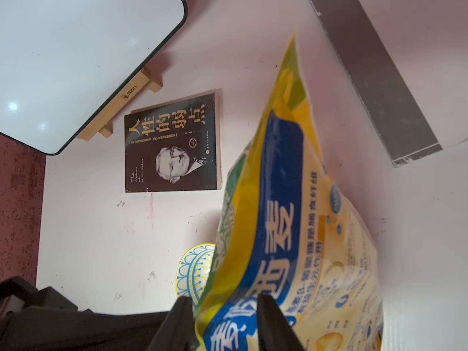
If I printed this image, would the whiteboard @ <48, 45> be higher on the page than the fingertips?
Yes.
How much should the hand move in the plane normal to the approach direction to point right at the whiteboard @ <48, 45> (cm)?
26.7 cm to the left; 9.9 cm up.
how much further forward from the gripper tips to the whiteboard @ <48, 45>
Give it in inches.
Roughly 13.0 in.
